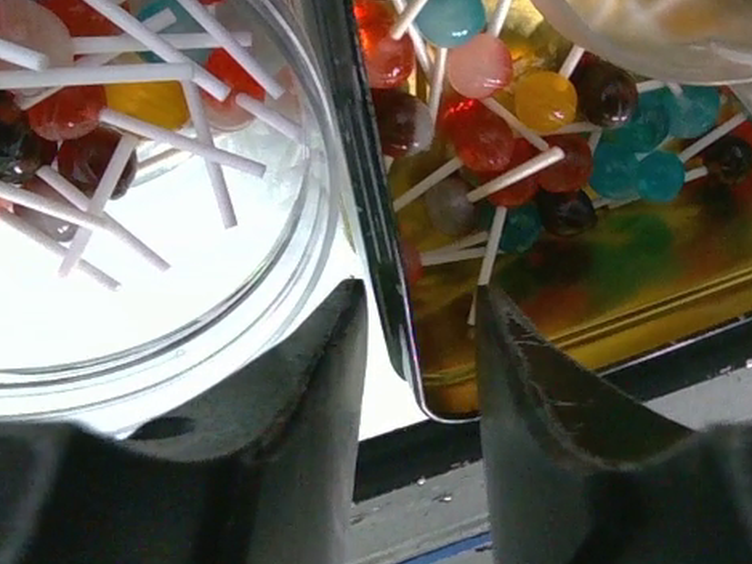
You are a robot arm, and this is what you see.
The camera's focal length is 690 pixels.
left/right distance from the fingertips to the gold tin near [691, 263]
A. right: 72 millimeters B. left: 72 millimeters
A. right: 72 millimeters
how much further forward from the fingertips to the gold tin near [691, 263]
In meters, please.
0.022 meters.
